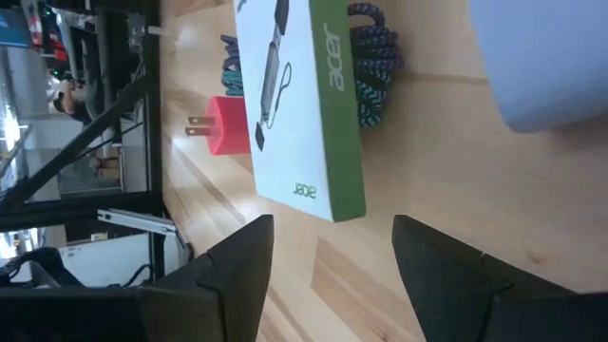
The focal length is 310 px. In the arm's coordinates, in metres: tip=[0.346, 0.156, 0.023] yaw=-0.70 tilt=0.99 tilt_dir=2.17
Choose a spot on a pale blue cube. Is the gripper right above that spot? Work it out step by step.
Pale blue cube: pixel (545, 58)
Where the gripper would land: (338, 224)
Error right in the image ≈ 0.055 m
Error up in the image ≈ 0.049 m
Image right, in the arm's axes = (cos(yaw), sin(yaw)) = (cos(-0.70), sin(-0.70)) = (0.765, -0.644)
Image up, in the arm's axes = (-sin(yaw), cos(yaw)) = (0.644, 0.765)
Move = error right × image right + error up × image up = 0.055 × (0.765, -0.644) + 0.049 × (0.644, 0.765) = (0.074, 0.002) m
New position = tip + move = (0.346, 0.156) + (0.074, 0.002) = (0.420, 0.158) m
Length of the move = √(0.074² + 0.002²) = 0.074 m
Lined up (within 0.02 m)? 0.074 ≥ 0.02, so no
